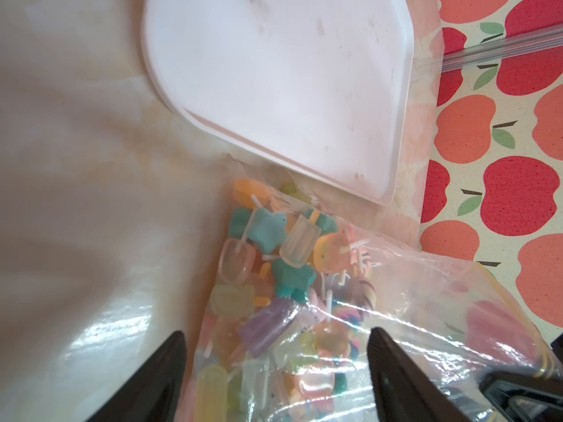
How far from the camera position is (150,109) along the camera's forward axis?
106mm

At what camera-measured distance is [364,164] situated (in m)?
0.302

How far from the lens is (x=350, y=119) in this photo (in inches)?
10.21

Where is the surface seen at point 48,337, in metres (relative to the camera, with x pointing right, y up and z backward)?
(-0.092, -0.047, -0.091)

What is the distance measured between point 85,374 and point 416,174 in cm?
62.2

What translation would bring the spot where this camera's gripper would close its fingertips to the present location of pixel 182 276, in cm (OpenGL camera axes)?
(-5.3, 1.5, -3.5)

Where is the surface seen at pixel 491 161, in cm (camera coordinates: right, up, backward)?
(55.4, 12.4, -64.2)

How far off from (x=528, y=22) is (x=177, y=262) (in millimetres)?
922

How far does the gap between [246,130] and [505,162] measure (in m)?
0.766

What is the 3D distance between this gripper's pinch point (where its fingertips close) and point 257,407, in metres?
0.047

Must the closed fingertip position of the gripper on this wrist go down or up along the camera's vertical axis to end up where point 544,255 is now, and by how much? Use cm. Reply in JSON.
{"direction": "down", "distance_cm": 4.7}

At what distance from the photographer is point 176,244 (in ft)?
0.415

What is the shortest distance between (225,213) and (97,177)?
68 millimetres

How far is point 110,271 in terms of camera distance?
0.342 feet

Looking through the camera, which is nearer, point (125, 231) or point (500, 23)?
point (125, 231)

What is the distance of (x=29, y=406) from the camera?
0.291ft

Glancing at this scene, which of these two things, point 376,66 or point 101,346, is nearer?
point 101,346

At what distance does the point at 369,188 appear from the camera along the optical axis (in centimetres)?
32.8

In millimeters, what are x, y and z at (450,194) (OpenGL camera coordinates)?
(480, 45, -685)

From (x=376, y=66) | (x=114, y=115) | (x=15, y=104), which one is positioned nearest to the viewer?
(x=15, y=104)

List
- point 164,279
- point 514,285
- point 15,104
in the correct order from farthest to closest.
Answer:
point 514,285
point 164,279
point 15,104

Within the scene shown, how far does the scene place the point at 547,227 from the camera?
0.563 m

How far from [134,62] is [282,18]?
11.1cm

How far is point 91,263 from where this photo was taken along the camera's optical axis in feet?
0.323

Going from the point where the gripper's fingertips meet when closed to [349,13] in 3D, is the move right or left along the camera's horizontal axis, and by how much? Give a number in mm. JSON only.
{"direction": "right", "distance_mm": 71}

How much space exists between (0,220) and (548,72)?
97.0 cm

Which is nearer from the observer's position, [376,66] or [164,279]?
[164,279]
